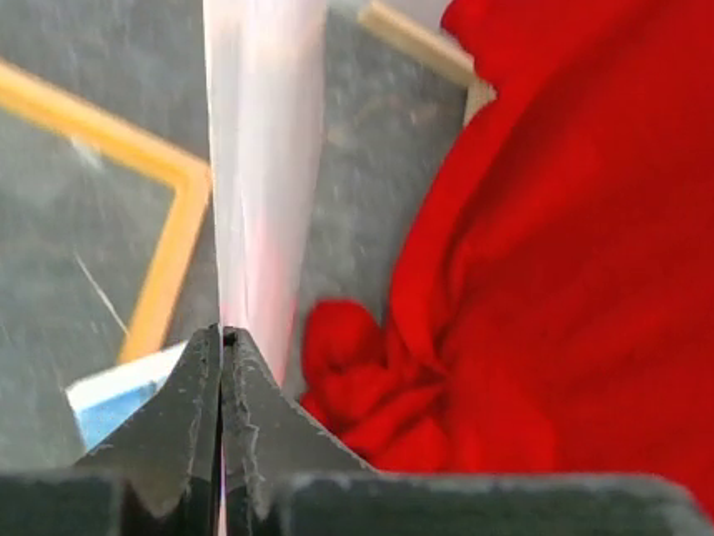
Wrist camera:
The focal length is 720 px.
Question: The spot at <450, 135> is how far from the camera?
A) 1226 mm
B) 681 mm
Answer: B

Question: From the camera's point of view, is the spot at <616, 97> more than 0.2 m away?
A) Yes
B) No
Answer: A

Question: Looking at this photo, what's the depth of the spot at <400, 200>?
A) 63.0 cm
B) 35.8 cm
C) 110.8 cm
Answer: A

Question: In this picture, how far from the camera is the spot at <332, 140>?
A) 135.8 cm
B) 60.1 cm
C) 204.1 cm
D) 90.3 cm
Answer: B

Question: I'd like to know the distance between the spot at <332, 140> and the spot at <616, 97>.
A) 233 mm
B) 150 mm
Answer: A

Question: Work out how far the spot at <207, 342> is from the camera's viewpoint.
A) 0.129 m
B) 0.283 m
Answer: A

